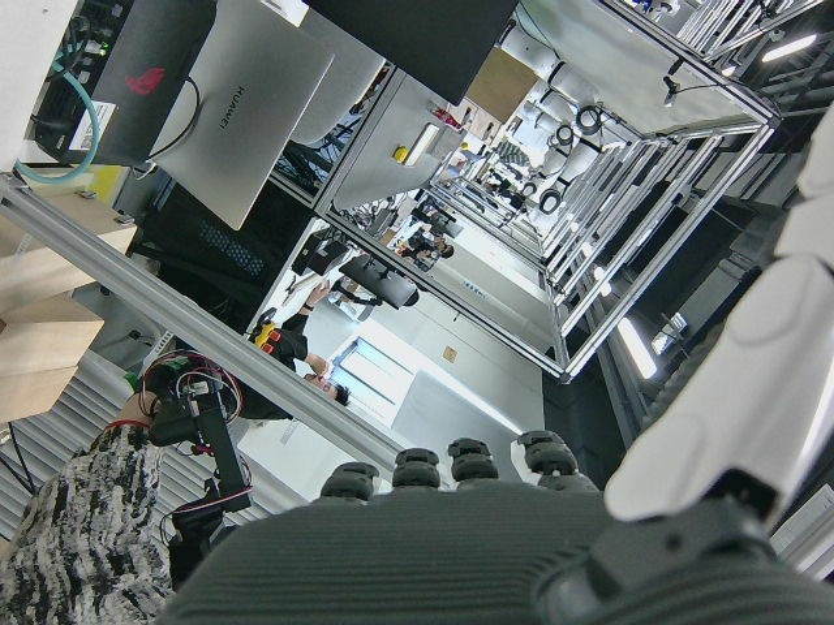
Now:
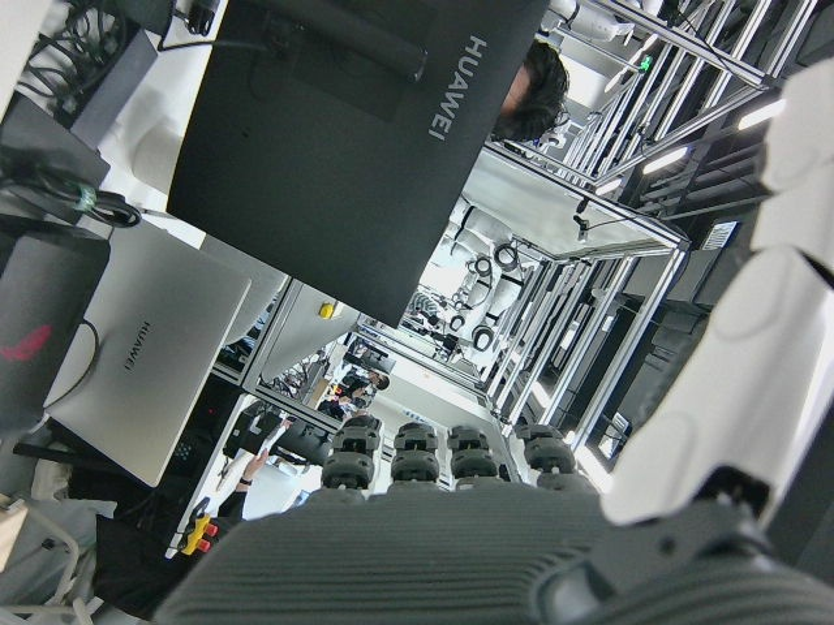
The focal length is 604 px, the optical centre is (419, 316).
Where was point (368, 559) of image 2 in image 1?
on the gripper
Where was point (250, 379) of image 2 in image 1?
[322, 205]
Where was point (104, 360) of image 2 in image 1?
[203, 119]
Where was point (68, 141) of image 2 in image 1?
out of view
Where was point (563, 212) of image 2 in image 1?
[655, 77]
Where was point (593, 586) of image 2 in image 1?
on the gripper
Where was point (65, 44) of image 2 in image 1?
out of view
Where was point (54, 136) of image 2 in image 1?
out of view
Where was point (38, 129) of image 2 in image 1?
out of view
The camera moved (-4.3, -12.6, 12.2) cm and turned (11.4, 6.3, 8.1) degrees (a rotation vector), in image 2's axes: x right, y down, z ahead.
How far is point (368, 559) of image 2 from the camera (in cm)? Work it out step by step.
In image 1: it moves with the camera, so can't triangulate
Depth by eye ~ 10.5 cm
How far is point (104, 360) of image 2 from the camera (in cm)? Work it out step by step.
In image 1: (203, 119)
Lens distortion: small
Corrected for the turn = (203, 119) rotated by (-11.4, -6.3, -8.1) degrees = (117, 276)
Parallax in y = 276 - 360 = -84 px
Pixels from centre = 276 - 316 = -40 px
Depth = (focal length * move down - pixels from centre * move ahead) / parallax = (604 * (-12.6) - (-40) * 12.2) / (-84) = (-7610.4 - (-488)) / (-84) = -7122.4 / (-84) = 84.8 cm
